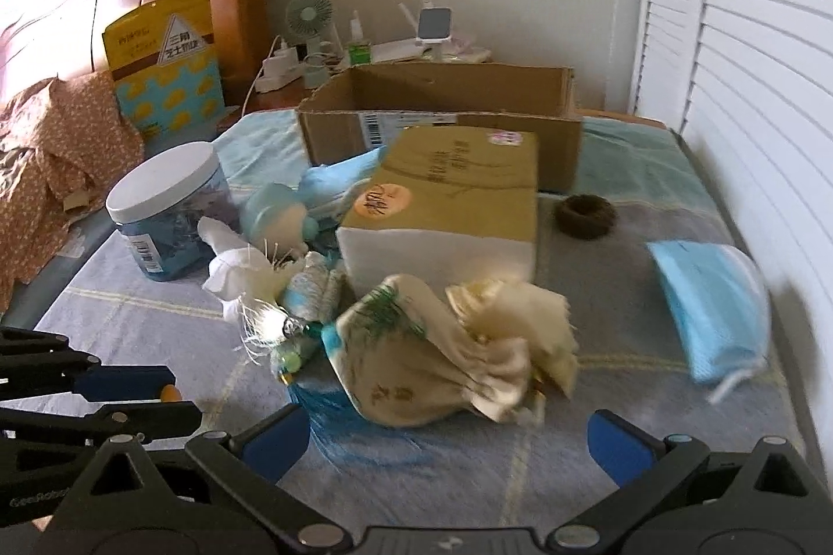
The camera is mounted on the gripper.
If you listed the objects in the order a Hebrew reader scans a line, which comes first, the cream drawstring pouch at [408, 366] or the white-lidded jar?
the cream drawstring pouch
For a vector drawn from the white-lidded jar to the yellow-topped tissue package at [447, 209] in image coordinates, does its horizontal component point right or left?
right
With y pointing up, when moving the mouse from the white-lidded jar to the cream drawstring pouch, is the vertical offset negative or positive?
negative
